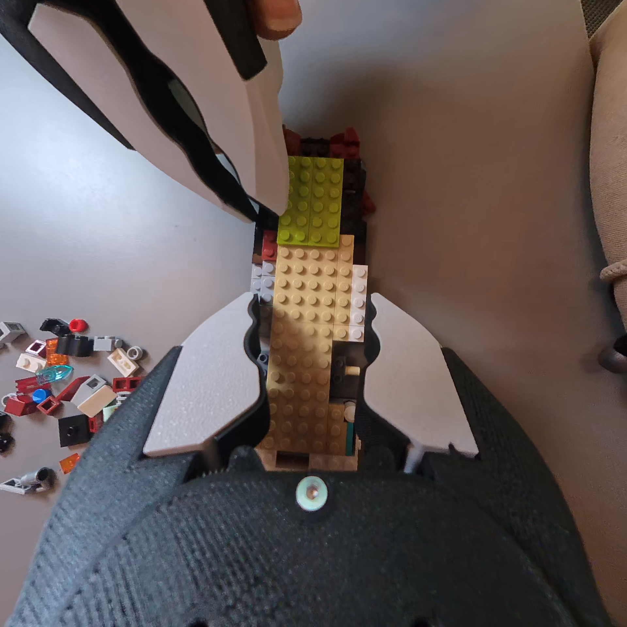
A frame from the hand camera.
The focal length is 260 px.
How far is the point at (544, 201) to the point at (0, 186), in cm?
Approximately 33.8 cm
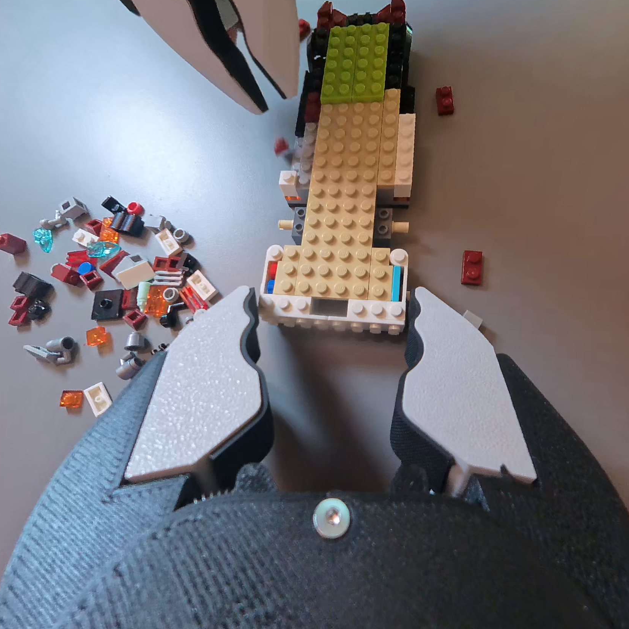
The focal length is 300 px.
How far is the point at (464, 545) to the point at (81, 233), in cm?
Approximately 22.8 cm
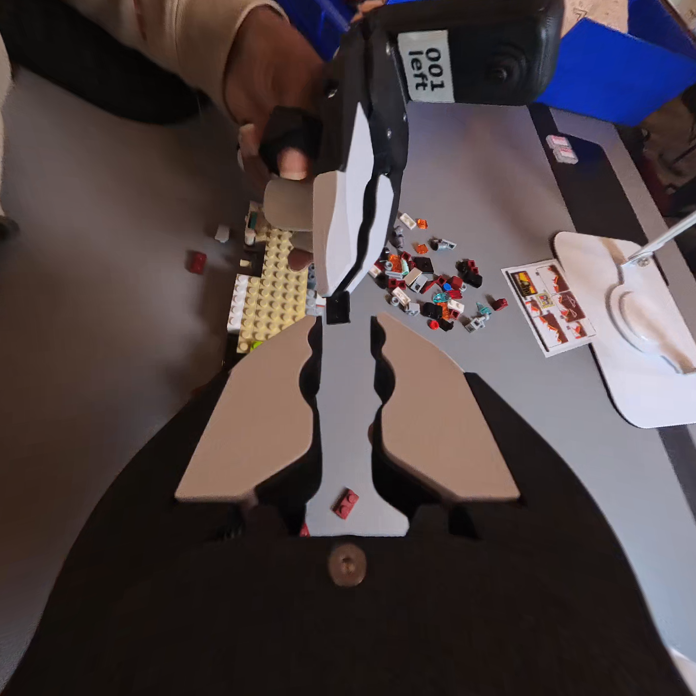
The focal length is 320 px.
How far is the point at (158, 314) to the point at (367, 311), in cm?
Approximately 15.0 cm
